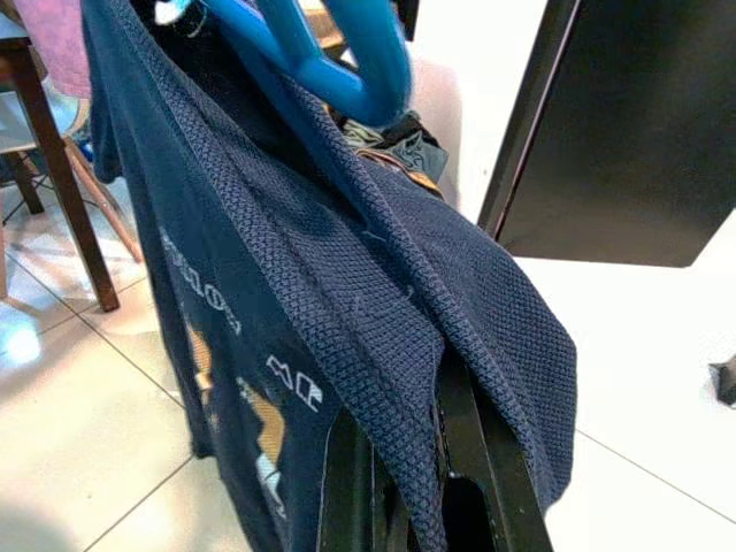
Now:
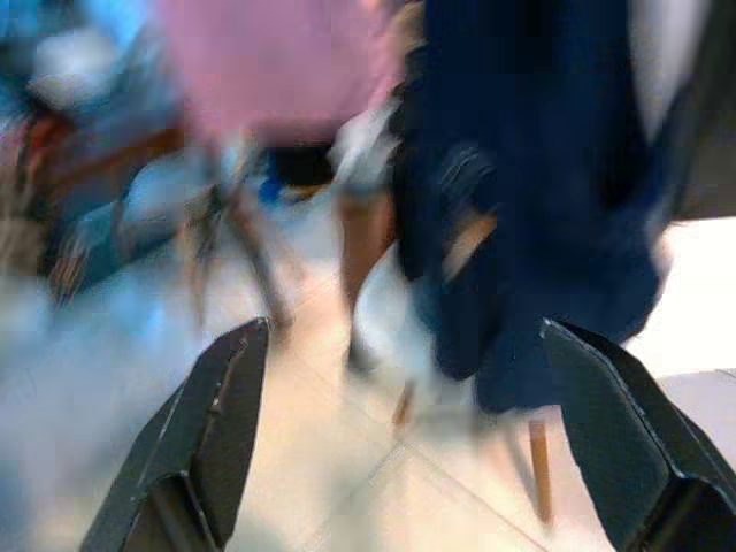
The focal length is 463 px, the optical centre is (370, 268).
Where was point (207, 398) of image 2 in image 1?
on the gripper
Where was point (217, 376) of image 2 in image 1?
on the gripper
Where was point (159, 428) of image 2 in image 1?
on the gripper
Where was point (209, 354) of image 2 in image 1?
on the gripper
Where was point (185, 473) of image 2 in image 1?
on the gripper
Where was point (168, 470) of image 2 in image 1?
on the gripper
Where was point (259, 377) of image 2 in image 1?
on the gripper
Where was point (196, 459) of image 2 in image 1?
on the gripper
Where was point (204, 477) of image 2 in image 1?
on the gripper
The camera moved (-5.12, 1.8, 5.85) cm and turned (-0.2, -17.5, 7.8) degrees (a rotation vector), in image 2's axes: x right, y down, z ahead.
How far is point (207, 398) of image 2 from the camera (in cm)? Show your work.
In image 1: it moves with the camera, so can't triangulate
Depth by eye: about 7.7 cm
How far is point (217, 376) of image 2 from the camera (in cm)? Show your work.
In image 1: it moves with the camera, so can't triangulate
Depth by eye: about 8.2 cm
